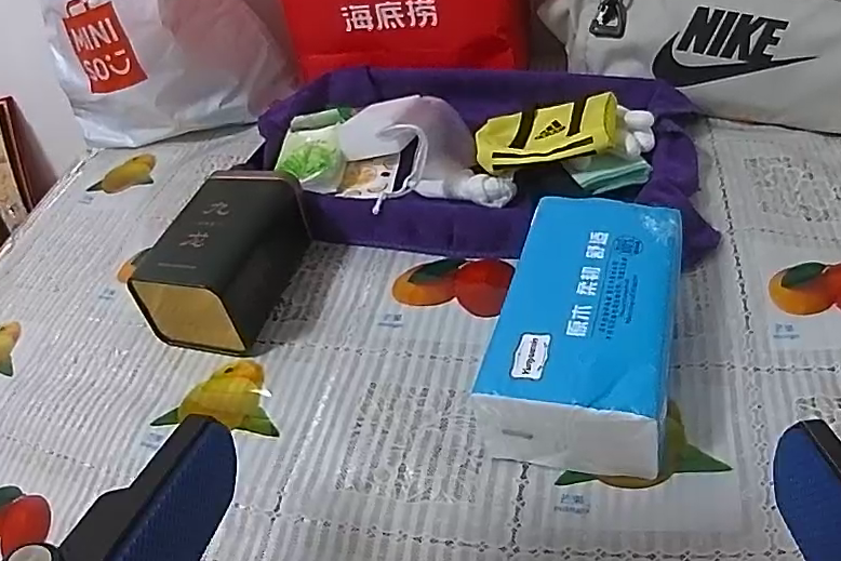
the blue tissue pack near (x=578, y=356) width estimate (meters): 0.087
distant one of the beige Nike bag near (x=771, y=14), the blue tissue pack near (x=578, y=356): beige Nike bag
